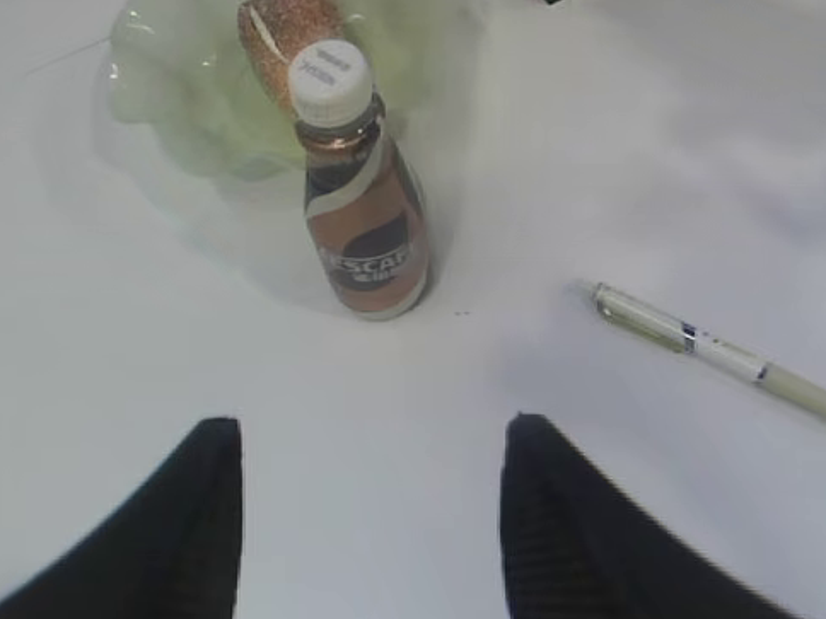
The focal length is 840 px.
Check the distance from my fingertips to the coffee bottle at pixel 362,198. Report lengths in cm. 24.5
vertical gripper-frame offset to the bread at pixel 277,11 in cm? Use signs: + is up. +3.0
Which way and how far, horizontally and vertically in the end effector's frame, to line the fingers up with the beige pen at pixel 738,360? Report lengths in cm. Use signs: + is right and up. +17.4, -11.3
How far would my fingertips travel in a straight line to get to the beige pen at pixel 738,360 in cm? 32.4
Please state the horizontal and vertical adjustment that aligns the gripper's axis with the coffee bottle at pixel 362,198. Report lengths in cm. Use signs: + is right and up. -0.1, -3.3
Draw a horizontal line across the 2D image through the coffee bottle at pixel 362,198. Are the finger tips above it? no
